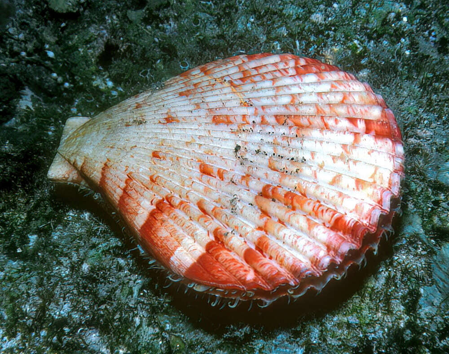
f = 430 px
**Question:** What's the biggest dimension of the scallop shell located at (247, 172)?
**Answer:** around 6.9 cm

